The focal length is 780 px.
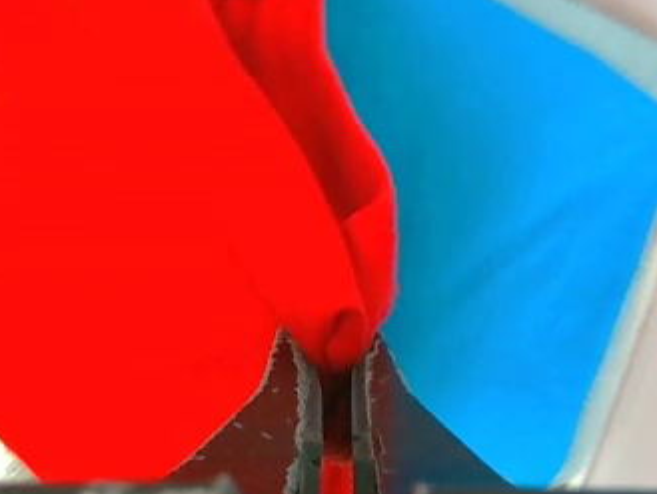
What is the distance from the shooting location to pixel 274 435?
0.09 m

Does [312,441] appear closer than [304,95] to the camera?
Yes

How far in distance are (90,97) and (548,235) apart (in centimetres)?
20.9

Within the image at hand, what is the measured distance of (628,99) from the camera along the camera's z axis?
0.35 metres

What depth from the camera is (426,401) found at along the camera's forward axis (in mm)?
315

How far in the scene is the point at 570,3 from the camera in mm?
383

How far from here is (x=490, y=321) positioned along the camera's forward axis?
1.062 ft

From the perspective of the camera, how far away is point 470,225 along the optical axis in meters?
0.32

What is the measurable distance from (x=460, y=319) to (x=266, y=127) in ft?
0.59

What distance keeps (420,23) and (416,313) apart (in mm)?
119

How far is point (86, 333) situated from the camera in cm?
19.2

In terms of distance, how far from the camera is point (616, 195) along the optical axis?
1.137 feet

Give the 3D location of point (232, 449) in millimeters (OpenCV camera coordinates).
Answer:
(-11, 23, 89)

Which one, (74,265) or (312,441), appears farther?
(74,265)

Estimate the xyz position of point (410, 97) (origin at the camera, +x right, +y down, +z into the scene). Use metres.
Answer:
(0.033, -0.061, 0.319)

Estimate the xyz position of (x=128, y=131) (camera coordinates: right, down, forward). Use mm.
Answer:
(-48, -28, 188)

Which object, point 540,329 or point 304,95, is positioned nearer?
point 304,95

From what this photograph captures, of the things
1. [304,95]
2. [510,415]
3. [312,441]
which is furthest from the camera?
[510,415]

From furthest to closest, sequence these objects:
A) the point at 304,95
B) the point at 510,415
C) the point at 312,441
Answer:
1. the point at 510,415
2. the point at 304,95
3. the point at 312,441

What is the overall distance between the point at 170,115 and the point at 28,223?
50 mm

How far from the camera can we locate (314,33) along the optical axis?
187 millimetres

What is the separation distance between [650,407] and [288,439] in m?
0.40
